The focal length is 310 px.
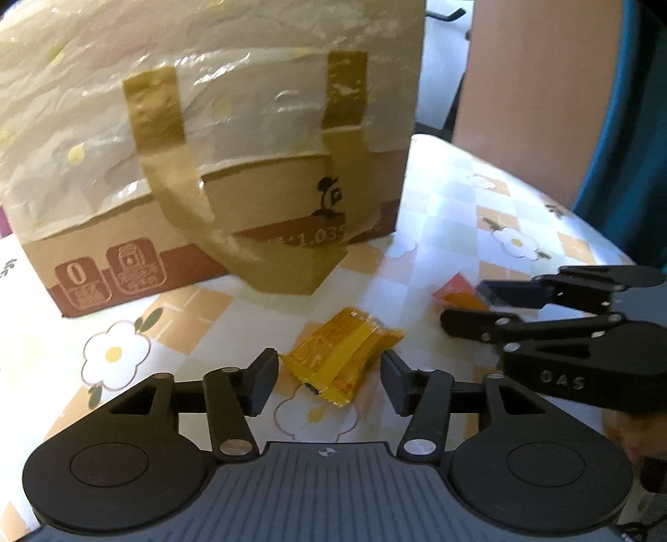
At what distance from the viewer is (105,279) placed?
170mm

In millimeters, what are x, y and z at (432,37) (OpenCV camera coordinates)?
(466, -1085, 1008)

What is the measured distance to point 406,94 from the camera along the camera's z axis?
0.177 m

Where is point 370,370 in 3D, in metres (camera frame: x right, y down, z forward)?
(0.024, 0.050, 0.170)

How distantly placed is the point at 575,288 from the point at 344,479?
0.597 ft

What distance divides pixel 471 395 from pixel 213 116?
170mm

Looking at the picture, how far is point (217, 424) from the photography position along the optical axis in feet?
0.226

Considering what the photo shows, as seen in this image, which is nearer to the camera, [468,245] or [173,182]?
[173,182]

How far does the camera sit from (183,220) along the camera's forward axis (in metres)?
0.143

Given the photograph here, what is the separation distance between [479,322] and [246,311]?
5.68 inches

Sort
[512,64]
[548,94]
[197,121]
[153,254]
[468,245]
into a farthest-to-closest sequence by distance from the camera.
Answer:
[512,64] > [548,94] > [468,245] > [153,254] > [197,121]

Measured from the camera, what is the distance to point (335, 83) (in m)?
0.154

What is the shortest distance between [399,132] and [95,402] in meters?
0.265

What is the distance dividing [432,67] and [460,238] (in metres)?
1.286

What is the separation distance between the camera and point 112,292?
178mm

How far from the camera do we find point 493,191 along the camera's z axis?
0.356m

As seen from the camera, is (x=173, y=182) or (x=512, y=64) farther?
(x=512, y=64)

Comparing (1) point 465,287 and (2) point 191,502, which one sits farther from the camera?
(1) point 465,287

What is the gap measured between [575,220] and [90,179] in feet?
1.690

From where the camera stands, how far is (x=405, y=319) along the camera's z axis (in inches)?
7.83

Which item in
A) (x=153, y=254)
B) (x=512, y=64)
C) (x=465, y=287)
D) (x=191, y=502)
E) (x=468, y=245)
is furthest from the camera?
(x=512, y=64)

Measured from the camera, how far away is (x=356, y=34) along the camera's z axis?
0.448ft

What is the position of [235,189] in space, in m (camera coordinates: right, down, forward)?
(-0.054, -0.055, 0.173)
